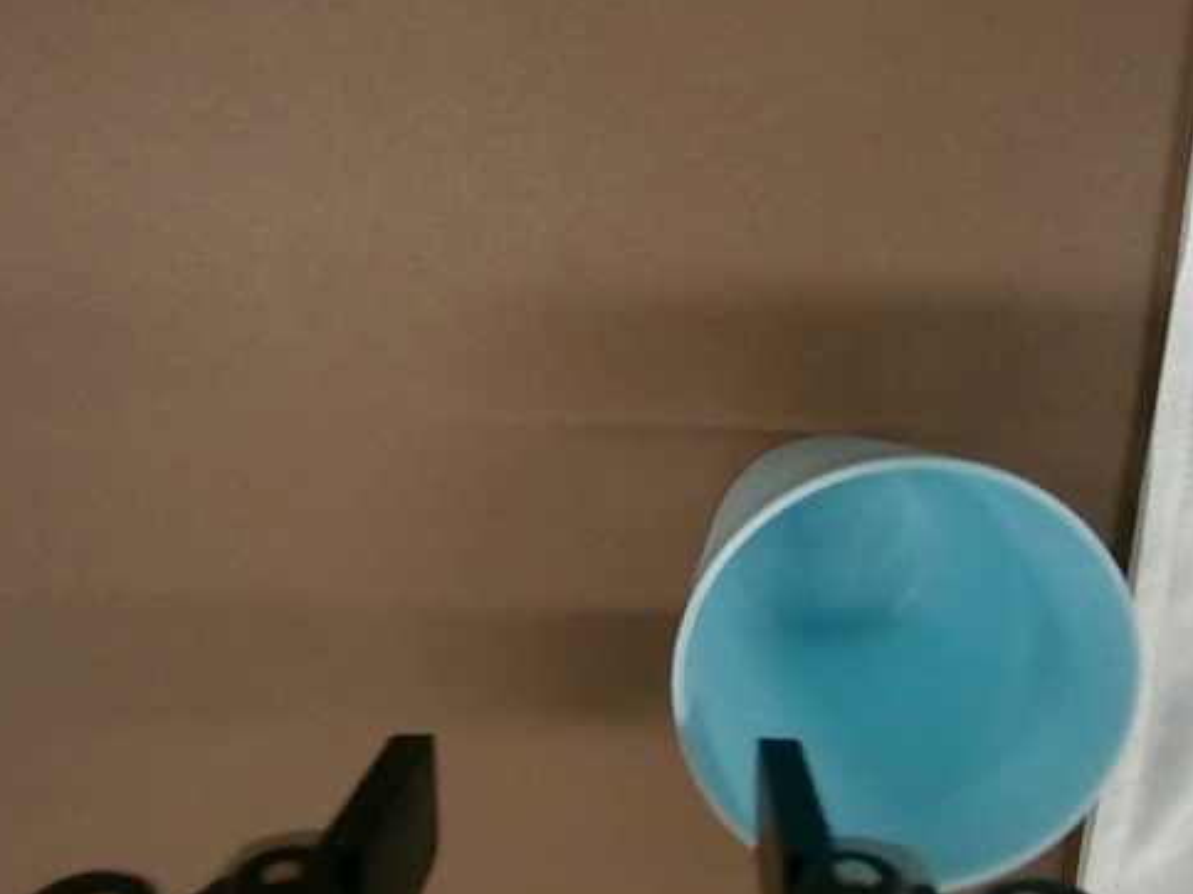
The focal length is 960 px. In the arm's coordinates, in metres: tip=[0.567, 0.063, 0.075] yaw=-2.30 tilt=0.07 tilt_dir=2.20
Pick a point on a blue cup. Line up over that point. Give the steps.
Blue cup: at (905, 611)
Going straight down, the gripper lands at: (615, 660)
Gap right in the picture ~ 0.072 m
Gap up in the picture ~ 0.013 m
Picture right, in the arm's axes = (cos(yaw), sin(yaw)) = (cos(-2.30), sin(-2.30)) = (-0.666, -0.746)
Picture up, in the arm's axes = (-sin(yaw), cos(yaw)) = (0.746, -0.666)
Move = gap right * picture right + gap up * picture up = 0.072 * (-0.666, -0.746) + 0.013 * (0.746, -0.666) = (-0.038, -0.062) m
New position = tip + move = (0.567, 0.063) + (-0.038, -0.062) = (0.529, 0.001) m
Distance to move = sqrt((-0.038)**2 + (-0.062)**2) = 0.073 m
Lined up already (within 0.02 m)? 0.073 >= 0.02, so no
